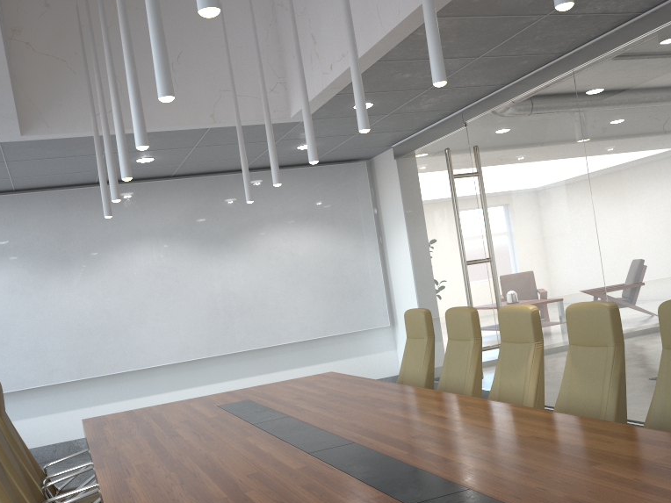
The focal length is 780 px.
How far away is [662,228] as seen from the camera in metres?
6.36

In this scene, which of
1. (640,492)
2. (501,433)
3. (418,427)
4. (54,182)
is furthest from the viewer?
(54,182)

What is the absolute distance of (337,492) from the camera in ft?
10.3

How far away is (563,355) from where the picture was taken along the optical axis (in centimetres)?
782

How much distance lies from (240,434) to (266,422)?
31 cm

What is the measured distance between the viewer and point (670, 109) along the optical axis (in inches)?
242

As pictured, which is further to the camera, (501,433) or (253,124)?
(253,124)

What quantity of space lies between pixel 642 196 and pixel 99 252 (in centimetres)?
680

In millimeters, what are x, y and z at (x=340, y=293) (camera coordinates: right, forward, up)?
(71, 11327, -616)

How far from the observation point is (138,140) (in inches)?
169

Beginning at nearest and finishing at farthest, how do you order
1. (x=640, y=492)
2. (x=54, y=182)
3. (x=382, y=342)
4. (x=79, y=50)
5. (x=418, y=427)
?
1. (x=640, y=492)
2. (x=418, y=427)
3. (x=79, y=50)
4. (x=54, y=182)
5. (x=382, y=342)

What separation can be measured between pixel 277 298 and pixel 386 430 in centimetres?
685

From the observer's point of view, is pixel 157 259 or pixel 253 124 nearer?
pixel 253 124

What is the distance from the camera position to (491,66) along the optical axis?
7233 millimetres

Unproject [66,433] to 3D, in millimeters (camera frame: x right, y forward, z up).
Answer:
(-3504, 10112, -2369)

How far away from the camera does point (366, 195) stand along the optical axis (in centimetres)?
1160

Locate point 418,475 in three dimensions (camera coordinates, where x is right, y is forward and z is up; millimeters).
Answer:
(348, 3227, -939)

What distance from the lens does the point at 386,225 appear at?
11.6 metres

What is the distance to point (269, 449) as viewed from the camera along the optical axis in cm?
421

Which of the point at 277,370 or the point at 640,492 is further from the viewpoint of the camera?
the point at 277,370

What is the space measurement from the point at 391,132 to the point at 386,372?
12.4 ft

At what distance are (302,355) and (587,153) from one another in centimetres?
554

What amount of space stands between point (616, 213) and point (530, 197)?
4.27 feet
